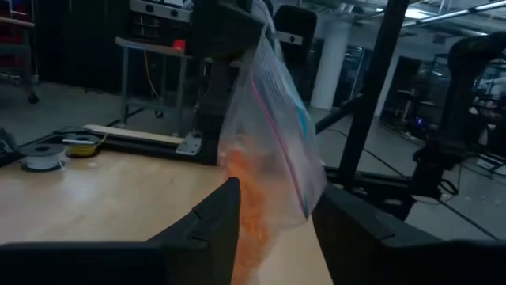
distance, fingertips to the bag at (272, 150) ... 1.7 centimetres
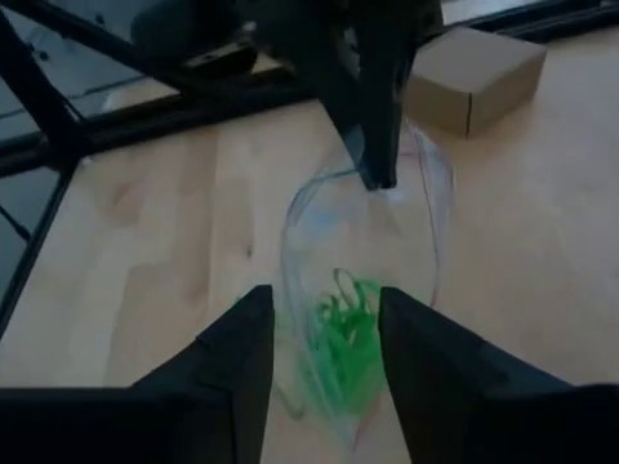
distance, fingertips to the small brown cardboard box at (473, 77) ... 38.0 centimetres
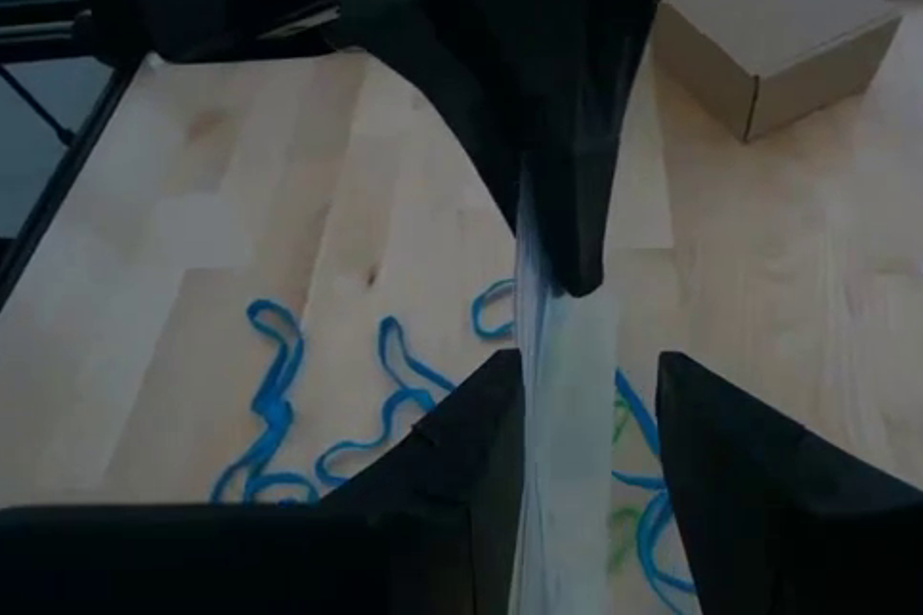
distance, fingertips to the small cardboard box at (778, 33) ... 33.7 centimetres
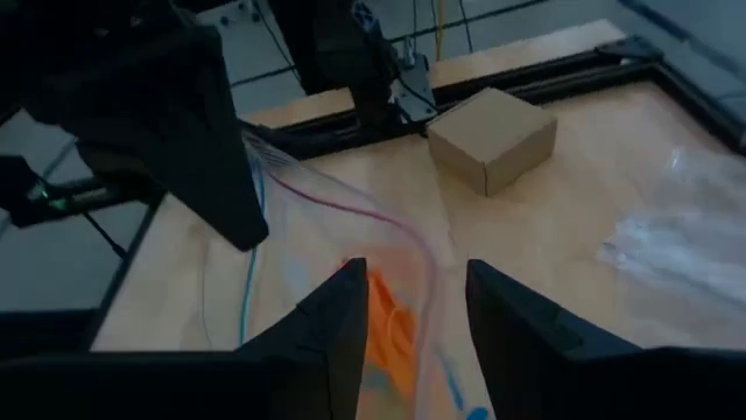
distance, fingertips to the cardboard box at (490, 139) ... 34.2 centimetres
